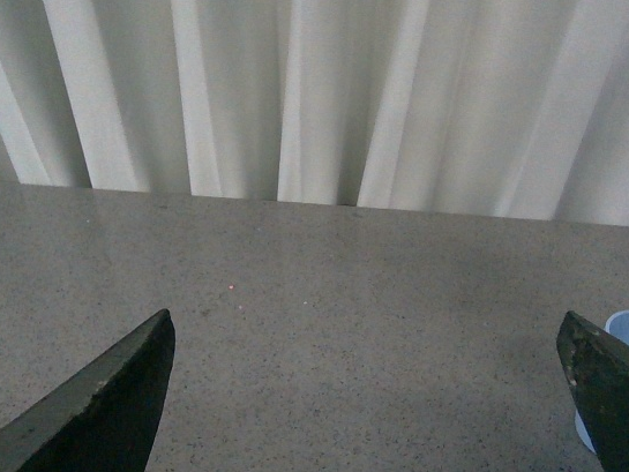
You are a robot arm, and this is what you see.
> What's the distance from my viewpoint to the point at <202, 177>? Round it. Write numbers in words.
twenty-seven inches
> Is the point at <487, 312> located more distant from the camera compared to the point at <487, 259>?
no
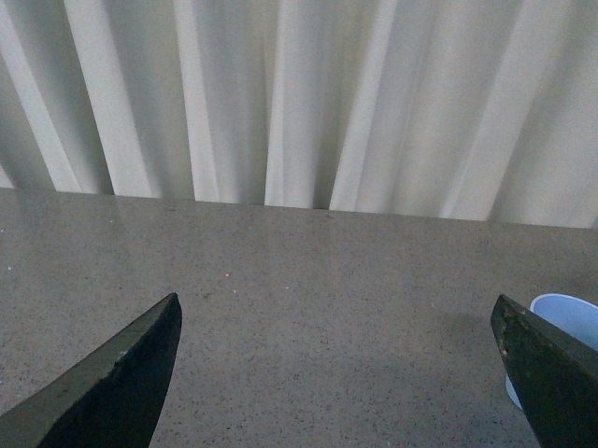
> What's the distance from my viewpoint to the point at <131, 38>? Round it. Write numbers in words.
twenty-one inches
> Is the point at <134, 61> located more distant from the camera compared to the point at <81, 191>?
no
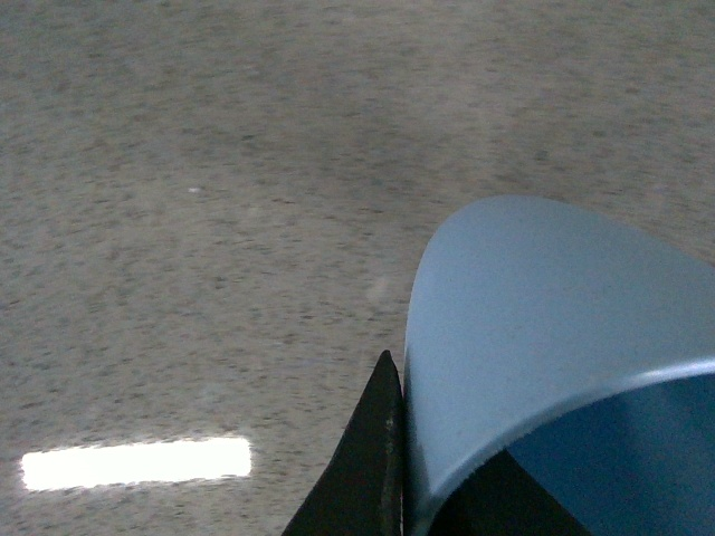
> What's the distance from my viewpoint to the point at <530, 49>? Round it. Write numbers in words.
nine inches
